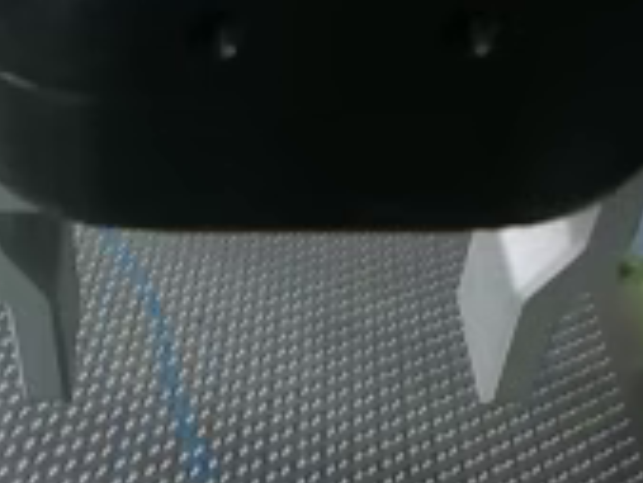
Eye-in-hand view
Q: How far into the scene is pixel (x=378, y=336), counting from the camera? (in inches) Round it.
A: Somewhere near 37in.
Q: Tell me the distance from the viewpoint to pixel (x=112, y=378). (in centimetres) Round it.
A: Approximately 80cm.
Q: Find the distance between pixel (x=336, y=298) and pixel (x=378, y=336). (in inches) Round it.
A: They're about 2in apart.
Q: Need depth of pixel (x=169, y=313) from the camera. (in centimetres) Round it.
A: Roughly 89cm from the viewpoint.
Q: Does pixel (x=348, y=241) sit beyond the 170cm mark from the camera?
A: No.
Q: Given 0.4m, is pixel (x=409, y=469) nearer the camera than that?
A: No.
